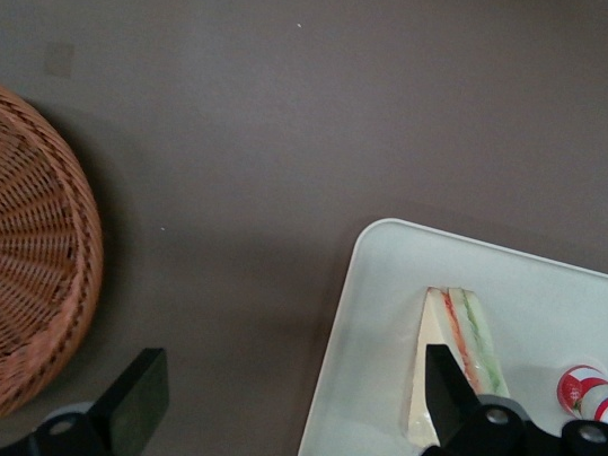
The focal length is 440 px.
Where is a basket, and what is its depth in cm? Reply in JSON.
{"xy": [31, 221], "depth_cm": 37.6}
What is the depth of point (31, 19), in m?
0.39
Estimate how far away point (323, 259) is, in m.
0.41
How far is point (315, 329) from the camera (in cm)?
40.9
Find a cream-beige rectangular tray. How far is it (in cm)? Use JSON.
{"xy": [556, 315], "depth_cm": 41.8}
